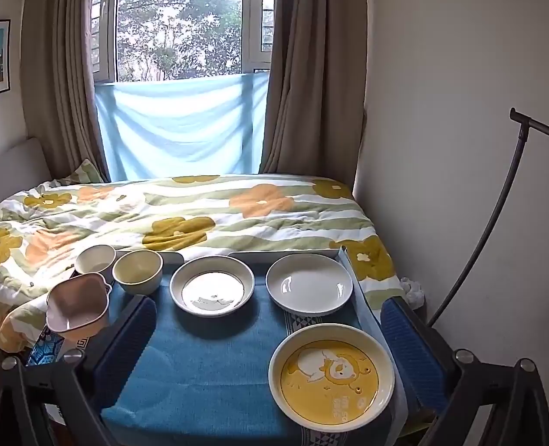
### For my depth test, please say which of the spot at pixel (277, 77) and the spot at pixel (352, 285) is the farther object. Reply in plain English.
Looking at the spot at pixel (277, 77) and the spot at pixel (352, 285), the one further back is the spot at pixel (277, 77).

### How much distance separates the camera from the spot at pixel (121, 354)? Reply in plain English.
The estimated depth of the spot at pixel (121, 354) from the camera is 76 millimetres.

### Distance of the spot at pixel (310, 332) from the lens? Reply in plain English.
From the lens, the spot at pixel (310, 332) is about 418 millimetres away.

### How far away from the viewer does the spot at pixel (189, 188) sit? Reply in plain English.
The estimated depth of the spot at pixel (189, 188) from the camera is 1334 millimetres.

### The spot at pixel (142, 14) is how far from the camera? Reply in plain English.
The depth of the spot at pixel (142, 14) is 1192 millimetres.

